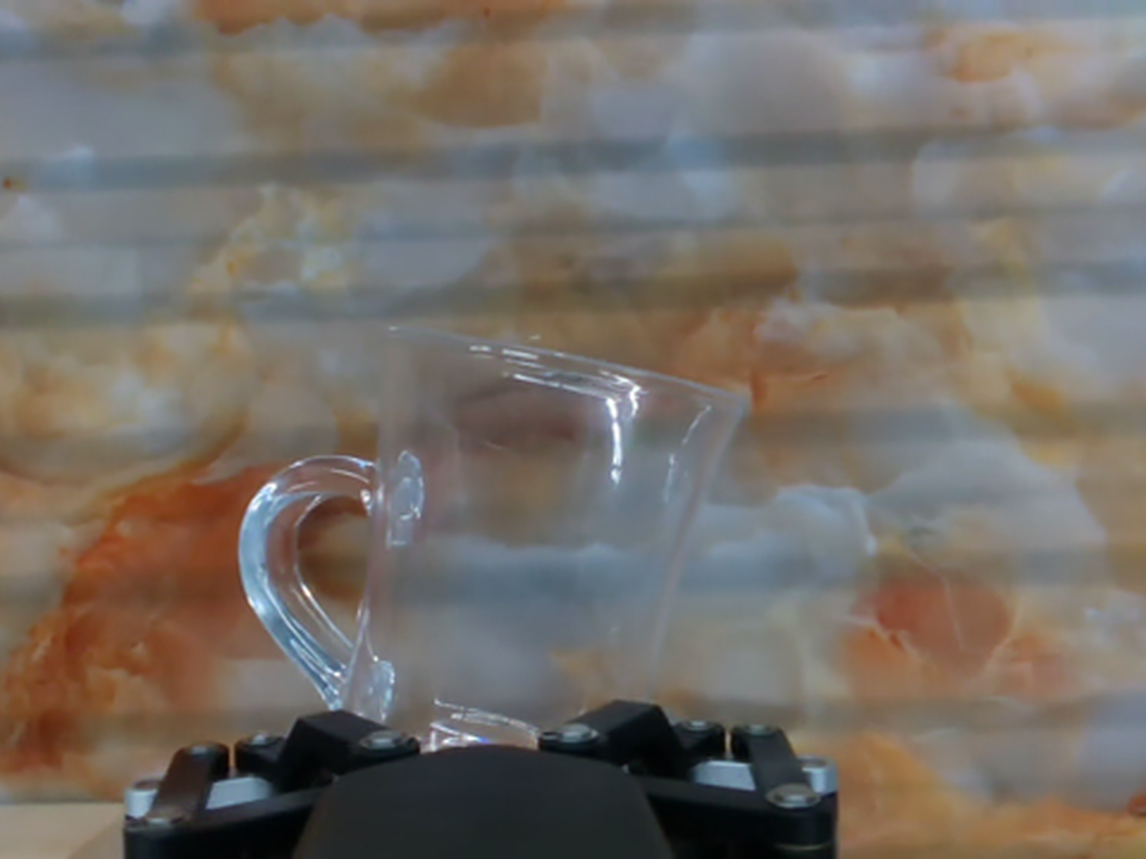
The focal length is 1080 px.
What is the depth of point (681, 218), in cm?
31.2
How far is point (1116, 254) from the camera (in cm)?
30.6
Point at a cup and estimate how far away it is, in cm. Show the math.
Pixel: (528, 490)
Edge pixels: (282, 472), (672, 600)
Apparent size = √((672 − 282)² + (600 − 472)²) = 410 px
Actual size ≈ 11.7 cm
Distance = focal length × actual size / apparent size = 1080 × 11.7 / 410 = 30.8 cm
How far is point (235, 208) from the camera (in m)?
0.317
